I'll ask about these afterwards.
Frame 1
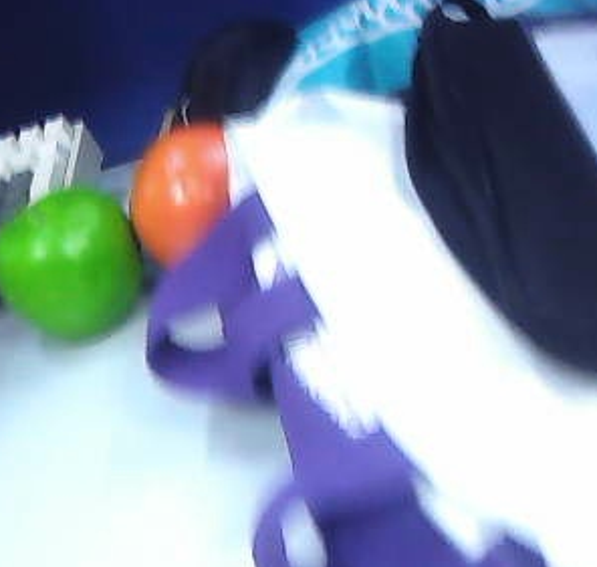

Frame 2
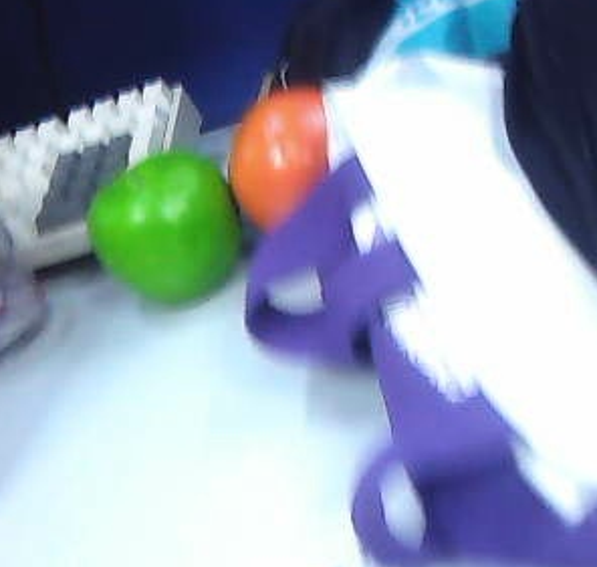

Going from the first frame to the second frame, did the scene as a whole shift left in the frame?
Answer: no
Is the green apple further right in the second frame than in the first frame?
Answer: yes
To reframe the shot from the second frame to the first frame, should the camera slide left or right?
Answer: right
